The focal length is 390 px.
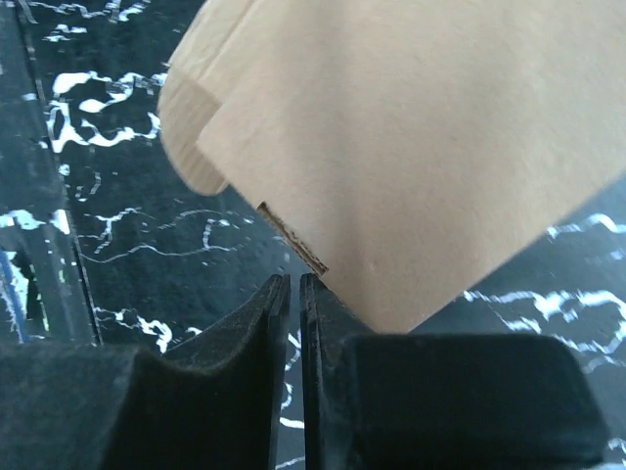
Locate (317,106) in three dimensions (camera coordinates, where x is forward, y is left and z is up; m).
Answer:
(0.108, -0.001, 0.037)

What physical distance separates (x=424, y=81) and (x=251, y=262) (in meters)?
0.12

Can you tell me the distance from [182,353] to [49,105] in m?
0.21

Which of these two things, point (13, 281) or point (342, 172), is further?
point (13, 281)

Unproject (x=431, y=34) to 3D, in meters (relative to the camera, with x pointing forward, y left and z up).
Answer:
(0.096, -0.030, 0.051)

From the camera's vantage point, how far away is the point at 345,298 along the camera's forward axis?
12.1cm

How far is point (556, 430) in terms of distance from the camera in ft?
0.10

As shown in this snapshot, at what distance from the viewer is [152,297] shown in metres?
0.22

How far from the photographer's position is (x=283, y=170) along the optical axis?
0.379 feet

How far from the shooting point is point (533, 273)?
0.15 meters

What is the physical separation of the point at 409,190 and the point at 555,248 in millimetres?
77

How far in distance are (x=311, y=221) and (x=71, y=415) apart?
91 mm

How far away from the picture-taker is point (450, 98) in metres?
0.10

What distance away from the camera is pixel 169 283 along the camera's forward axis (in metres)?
0.21

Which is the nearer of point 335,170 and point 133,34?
point 335,170

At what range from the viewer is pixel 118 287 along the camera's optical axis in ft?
0.73

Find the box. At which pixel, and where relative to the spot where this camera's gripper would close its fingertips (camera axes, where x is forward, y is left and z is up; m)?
[411, 147], offset (-0.046, -0.034, 0.041)

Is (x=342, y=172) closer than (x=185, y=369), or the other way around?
(x=185, y=369)
